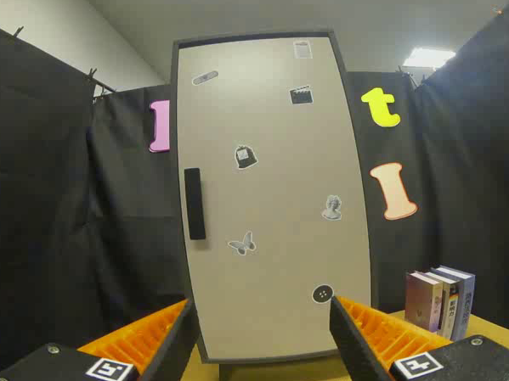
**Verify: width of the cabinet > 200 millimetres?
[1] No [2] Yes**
2

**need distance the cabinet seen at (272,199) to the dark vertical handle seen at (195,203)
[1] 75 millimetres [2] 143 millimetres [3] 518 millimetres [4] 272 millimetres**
2

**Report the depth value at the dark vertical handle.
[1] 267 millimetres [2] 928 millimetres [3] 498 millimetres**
3

